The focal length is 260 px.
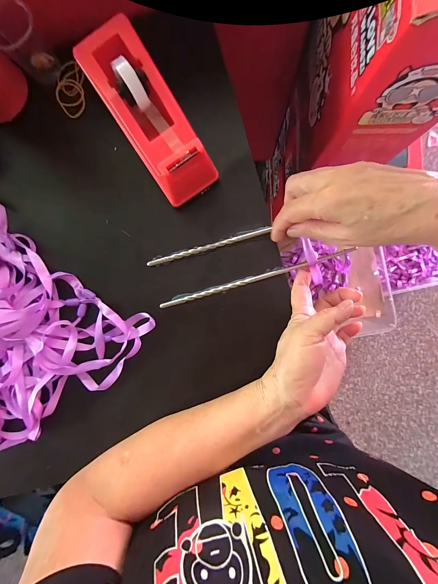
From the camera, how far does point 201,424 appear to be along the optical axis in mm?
246

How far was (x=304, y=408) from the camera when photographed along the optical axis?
0.768ft

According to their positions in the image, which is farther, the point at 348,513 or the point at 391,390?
the point at 391,390

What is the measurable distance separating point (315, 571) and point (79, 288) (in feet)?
1.047

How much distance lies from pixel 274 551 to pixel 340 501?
6.1 centimetres

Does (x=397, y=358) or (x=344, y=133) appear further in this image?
(x=397, y=358)

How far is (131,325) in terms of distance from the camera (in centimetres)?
29.2

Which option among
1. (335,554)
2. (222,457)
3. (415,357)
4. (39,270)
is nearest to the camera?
(335,554)

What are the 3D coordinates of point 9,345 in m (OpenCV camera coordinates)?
(-0.235, 0.060, 0.286)

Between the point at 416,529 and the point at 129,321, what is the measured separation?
294mm

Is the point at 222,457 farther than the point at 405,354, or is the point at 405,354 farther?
the point at 405,354

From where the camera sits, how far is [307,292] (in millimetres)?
276

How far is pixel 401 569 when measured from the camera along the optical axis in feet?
0.497

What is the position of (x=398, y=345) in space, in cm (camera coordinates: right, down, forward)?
(72.0, 21.5, 102.9)

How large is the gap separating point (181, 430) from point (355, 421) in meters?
1.056

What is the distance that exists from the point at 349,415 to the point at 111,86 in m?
1.226

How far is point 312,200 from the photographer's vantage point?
208 millimetres

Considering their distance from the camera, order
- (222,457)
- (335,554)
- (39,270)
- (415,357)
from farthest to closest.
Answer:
(415,357), (39,270), (222,457), (335,554)

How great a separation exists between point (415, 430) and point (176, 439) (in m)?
1.218

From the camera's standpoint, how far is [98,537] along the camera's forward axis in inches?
8.12

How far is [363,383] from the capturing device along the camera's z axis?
1.032 m

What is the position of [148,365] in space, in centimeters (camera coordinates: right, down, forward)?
(-8.4, 8.8, 30.6)

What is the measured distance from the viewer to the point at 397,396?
3.389 feet
